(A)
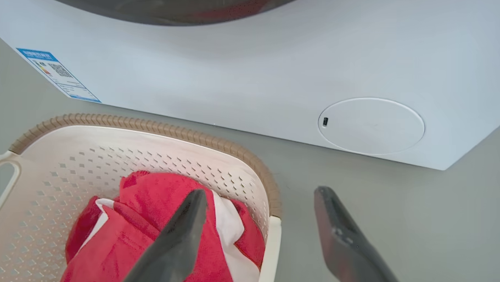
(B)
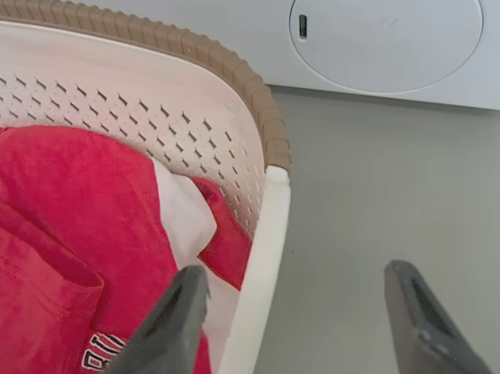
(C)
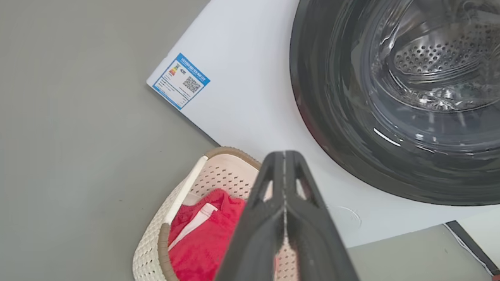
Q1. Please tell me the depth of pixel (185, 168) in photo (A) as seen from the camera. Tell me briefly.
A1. Pixel (185, 168) in photo (A) sits about 30.6 cm away.

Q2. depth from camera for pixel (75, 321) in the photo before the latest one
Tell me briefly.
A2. 22.9 cm.

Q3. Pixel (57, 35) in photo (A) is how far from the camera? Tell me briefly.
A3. Its depth is about 30.5 cm.

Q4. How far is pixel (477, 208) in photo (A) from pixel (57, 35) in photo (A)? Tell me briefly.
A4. Estimated: 53.0 cm.

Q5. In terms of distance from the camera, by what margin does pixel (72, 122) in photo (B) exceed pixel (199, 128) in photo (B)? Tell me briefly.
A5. Something like 4.3 cm.

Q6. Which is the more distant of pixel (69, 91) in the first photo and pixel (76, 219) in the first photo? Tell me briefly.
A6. Pixel (69, 91) in the first photo is farther.

